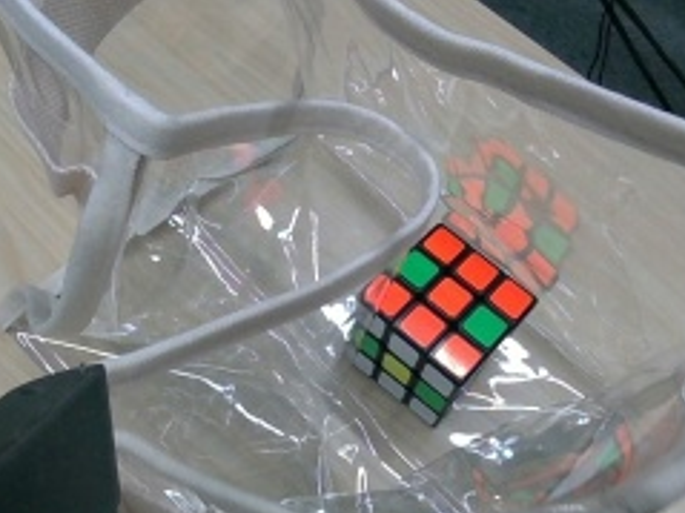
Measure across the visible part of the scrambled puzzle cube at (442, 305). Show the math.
True size ≈ 7.4 cm
Endpoints: (380, 382), (484, 255)
Size in the image = √((484 - 380)² + (382 - 255)²) = 164 px
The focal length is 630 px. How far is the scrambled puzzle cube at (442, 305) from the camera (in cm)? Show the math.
Depth = focal length × true size / size in the image = 630 × 7.4 / 164 = 28.4 cm
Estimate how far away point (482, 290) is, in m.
0.27
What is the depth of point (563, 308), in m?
0.34
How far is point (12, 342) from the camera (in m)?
0.29
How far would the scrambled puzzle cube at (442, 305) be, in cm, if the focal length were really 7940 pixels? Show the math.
Depth = focal length × true size / size in the image = 7940 × 7.4 / 164 = 358.3 cm
